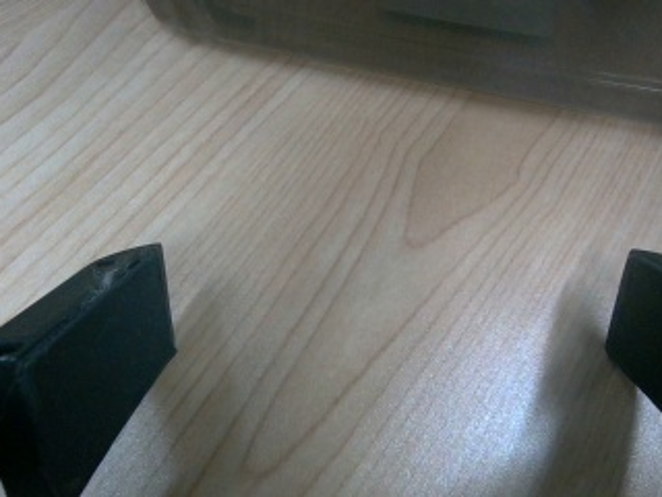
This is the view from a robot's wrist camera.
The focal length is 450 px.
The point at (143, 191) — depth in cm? 11.2 centimetres.
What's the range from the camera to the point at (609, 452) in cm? 8.3 centimetres.
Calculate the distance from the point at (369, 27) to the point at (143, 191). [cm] 8.0 centimetres.
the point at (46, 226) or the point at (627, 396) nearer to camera The point at (627, 396).
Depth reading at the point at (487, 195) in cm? 10.8 centimetres.
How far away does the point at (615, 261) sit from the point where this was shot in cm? 10.0 centimetres.
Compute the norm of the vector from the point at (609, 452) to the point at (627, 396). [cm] 1.2 centimetres.
